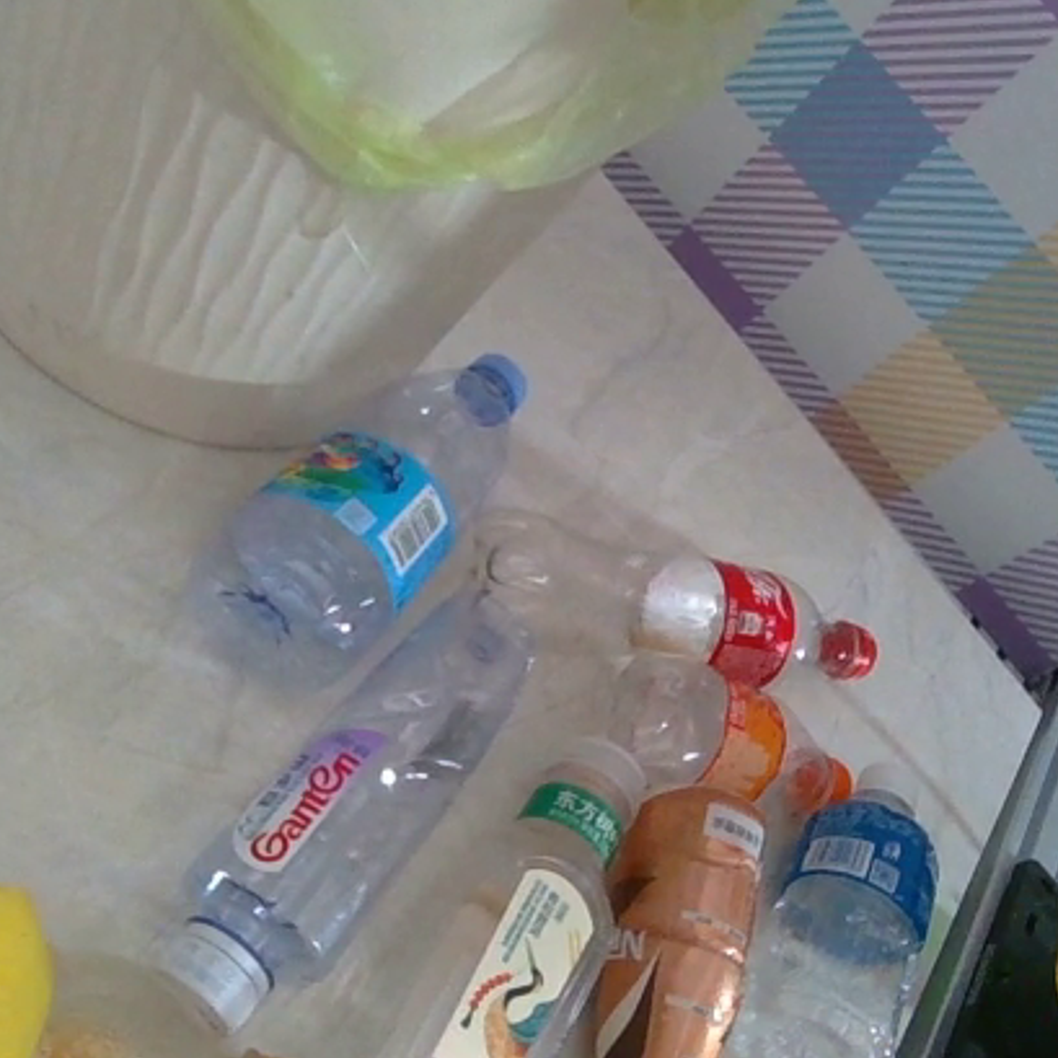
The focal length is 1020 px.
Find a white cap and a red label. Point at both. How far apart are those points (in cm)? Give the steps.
White cap: pixel (205, 958), depth ≈ 29.5 cm
Red label: pixel (756, 640), depth ≈ 47.7 cm
Gap in the image plane ≈ 21.3 cm
Depth gap = 47.7 - 29.5 = 18.2 cm
Total distance = √(gap in the image plane² + depth gap²) = √(21.3² + 18.2²) = 28.0 cm
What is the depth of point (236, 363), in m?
0.378
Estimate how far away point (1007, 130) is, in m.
0.639
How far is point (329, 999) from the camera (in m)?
0.348
